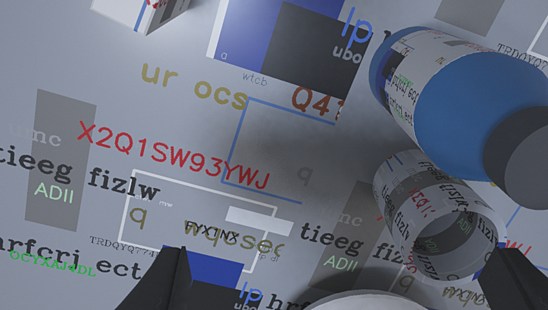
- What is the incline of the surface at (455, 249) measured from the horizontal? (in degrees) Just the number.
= 89
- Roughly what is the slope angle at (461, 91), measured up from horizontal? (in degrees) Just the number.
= 64
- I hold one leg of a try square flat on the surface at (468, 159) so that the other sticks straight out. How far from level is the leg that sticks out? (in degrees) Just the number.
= 26
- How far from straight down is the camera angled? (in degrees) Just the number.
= 25
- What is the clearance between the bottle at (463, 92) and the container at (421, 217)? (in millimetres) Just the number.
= 23
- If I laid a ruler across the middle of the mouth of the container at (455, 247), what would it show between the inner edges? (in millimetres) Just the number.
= 43
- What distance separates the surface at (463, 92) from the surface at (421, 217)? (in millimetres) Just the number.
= 75
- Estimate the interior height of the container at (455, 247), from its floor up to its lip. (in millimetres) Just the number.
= 65
